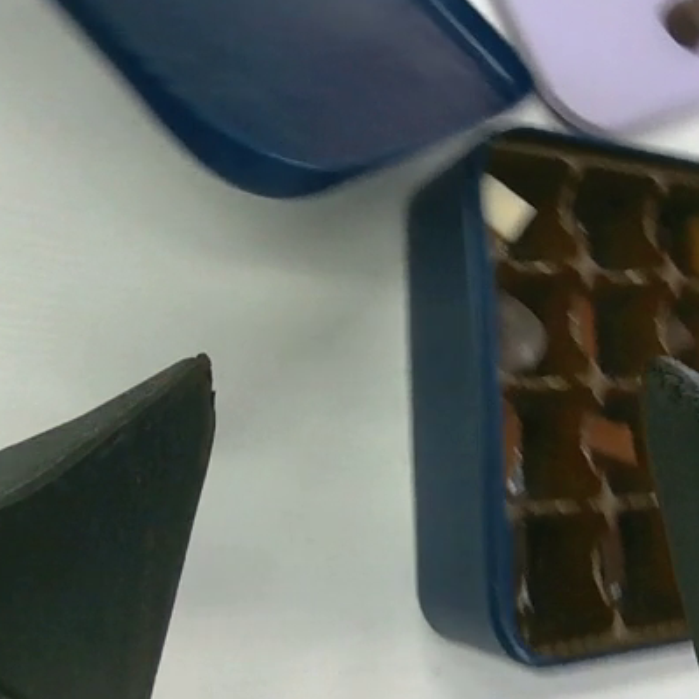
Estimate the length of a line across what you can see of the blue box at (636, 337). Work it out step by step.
True size: about 18.1 cm
Edges: (632, 152), (645, 645)
Apparent size = sqrt((645 - 632)^2 + (645 - 152)^2) = 493 px
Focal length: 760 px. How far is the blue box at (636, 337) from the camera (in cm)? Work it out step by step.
Distance from the camera = focal length * true size / apparent size = 760 * 18.1 / 493 = 27.9 cm
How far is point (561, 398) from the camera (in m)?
0.275
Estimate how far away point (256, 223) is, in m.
0.279
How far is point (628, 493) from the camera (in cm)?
27.0
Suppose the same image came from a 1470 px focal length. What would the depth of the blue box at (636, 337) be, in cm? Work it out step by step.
Distance from the camera = focal length * true size / apparent size = 1470 * 18.1 / 493 = 54.0 cm
